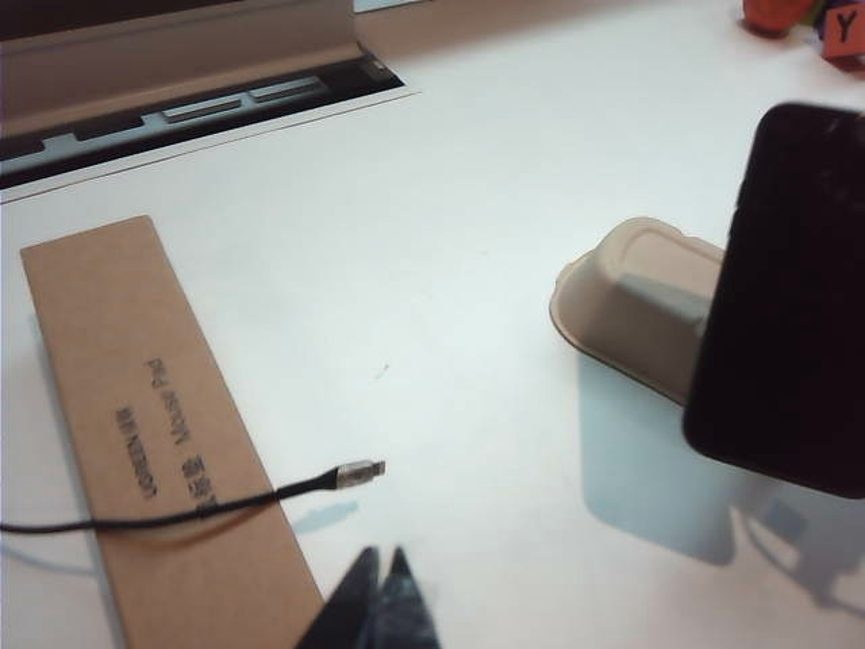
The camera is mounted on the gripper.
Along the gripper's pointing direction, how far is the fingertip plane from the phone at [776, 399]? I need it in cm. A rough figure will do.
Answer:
15 cm from the fingertips.
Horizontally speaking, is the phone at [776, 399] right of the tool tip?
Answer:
Yep.
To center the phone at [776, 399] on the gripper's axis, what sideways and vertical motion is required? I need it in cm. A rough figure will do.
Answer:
Move 15 cm right and 8 cm down.
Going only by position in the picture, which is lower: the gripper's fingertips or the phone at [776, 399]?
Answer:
The gripper's fingertips are lower in the picture.
